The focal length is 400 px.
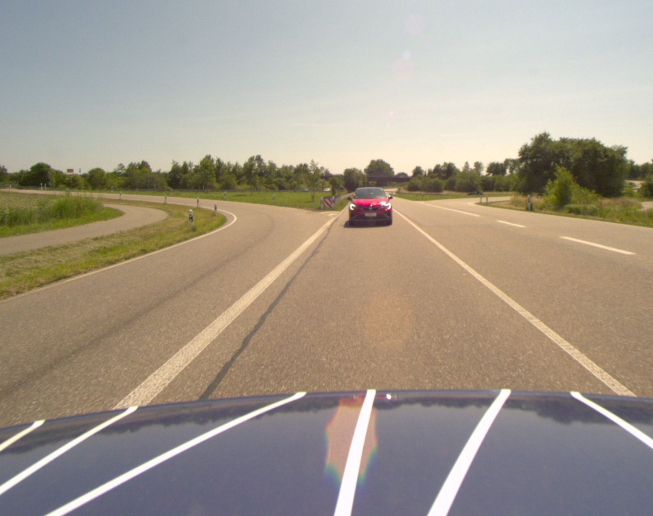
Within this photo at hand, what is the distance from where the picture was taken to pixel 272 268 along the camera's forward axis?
9033 millimetres

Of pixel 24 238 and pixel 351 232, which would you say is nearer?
pixel 351 232

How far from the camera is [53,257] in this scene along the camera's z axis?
12.3 m

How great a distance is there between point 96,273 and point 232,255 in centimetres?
301

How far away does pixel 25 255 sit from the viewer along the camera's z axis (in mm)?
12184

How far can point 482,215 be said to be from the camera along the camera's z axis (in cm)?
1993

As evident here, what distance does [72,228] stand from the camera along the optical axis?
19.6 m

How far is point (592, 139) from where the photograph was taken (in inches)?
1574

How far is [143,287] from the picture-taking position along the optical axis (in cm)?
790

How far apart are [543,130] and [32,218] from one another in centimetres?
4950

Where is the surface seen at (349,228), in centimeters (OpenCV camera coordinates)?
(104, -128, 1657)

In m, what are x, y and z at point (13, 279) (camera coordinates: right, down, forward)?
(-7.00, 0.38, 10.13)

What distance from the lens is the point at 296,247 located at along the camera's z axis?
12029 mm

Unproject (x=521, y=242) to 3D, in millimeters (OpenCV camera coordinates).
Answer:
(5500, -425, 10663)

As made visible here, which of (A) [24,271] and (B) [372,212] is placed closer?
(A) [24,271]

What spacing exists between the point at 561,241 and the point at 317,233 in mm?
8250

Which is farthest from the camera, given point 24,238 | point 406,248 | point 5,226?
point 5,226

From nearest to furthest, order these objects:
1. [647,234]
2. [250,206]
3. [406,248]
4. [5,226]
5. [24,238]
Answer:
[406,248] < [647,234] < [24,238] < [5,226] < [250,206]

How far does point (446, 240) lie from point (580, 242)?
12.0ft

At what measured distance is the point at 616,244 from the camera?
947cm

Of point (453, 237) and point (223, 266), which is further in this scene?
point (453, 237)

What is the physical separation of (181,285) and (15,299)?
2.51 m

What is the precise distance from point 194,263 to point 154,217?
19.6m
